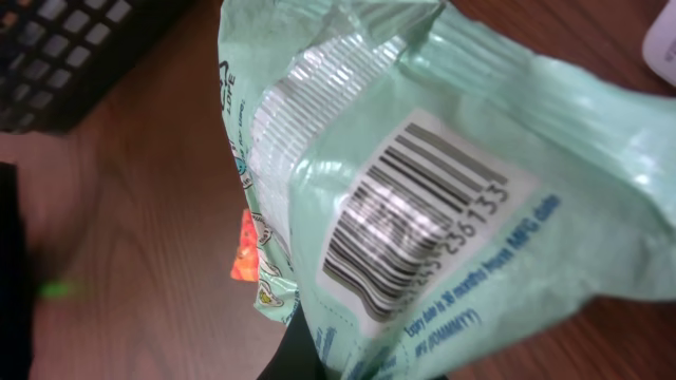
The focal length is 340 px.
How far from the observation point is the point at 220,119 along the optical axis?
0.34 metres

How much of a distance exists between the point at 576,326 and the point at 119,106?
496mm

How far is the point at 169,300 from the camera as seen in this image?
304mm

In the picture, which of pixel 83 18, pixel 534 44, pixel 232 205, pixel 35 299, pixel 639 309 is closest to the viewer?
pixel 639 309

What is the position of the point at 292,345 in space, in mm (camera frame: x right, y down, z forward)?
(-8, 29, 62)

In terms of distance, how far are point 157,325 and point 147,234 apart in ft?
0.29

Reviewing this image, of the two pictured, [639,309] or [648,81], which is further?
[648,81]

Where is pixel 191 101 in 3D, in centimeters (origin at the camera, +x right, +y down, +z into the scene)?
(-15.3, -9.3, 36.5)

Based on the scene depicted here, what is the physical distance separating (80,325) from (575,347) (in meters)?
0.42

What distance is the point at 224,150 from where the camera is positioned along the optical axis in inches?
12.79

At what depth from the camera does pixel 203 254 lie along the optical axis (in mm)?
301

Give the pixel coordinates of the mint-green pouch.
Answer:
(455, 157)

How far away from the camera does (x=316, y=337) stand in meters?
0.07

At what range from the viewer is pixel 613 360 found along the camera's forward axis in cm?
16.9

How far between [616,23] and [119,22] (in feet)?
1.51

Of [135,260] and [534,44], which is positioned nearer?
[534,44]

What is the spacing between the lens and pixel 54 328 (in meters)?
0.36

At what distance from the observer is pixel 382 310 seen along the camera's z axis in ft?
0.18
